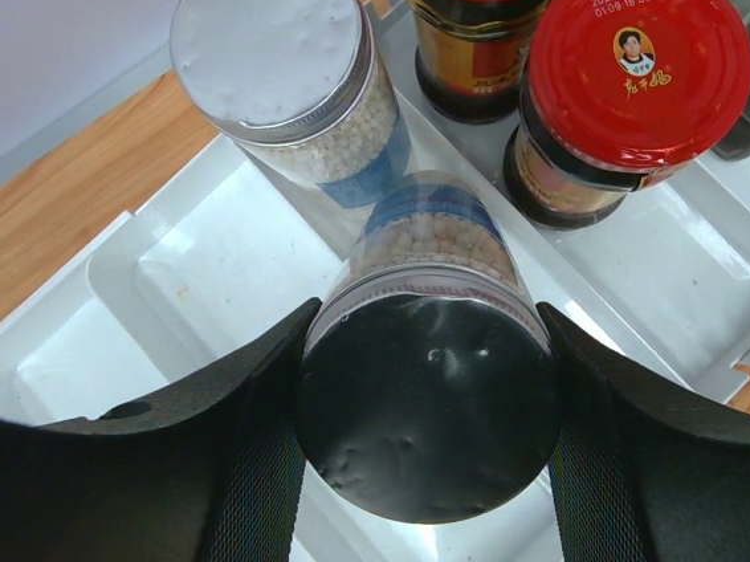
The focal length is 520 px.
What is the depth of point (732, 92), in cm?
15.1
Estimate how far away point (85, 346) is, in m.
0.29
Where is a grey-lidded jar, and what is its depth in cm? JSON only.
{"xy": [274, 57], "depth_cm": 14.4}
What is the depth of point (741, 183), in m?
0.28
